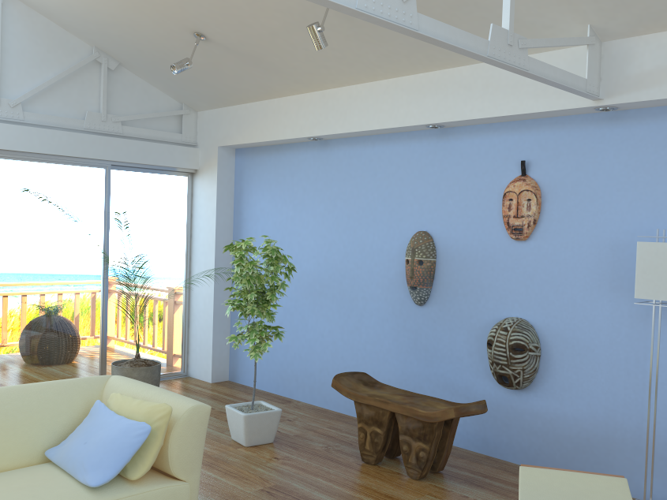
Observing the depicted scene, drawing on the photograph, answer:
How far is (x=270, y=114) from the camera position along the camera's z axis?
5.93 m

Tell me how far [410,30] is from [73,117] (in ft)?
13.3

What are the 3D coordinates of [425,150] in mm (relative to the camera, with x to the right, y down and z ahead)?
(660, -714, 5012)

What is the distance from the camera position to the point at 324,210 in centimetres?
574

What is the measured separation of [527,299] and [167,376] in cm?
368

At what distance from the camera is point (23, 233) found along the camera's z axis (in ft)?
18.4

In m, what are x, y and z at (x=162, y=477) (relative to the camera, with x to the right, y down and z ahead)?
(-0.76, 1.01, 3.11)

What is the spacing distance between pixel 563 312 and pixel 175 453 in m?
2.46

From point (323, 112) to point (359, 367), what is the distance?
6.59ft

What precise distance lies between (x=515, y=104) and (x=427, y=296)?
4.83 feet

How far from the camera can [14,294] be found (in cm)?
558

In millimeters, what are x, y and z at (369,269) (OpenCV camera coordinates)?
(279, 149, 5386)

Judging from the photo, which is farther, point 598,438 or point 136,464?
point 598,438

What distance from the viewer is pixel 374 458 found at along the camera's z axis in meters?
4.34

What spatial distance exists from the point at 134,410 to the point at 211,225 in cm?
350

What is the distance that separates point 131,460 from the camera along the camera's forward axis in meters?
3.01

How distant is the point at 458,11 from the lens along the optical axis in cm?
402

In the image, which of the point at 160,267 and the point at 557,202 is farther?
the point at 160,267

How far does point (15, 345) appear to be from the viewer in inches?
220

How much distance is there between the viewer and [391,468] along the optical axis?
14.2ft

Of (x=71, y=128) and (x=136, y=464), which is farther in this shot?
(x=71, y=128)

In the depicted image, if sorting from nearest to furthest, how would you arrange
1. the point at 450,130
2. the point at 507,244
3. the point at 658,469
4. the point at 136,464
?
the point at 136,464
the point at 658,469
the point at 507,244
the point at 450,130

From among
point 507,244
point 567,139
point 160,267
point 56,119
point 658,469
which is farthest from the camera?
point 160,267
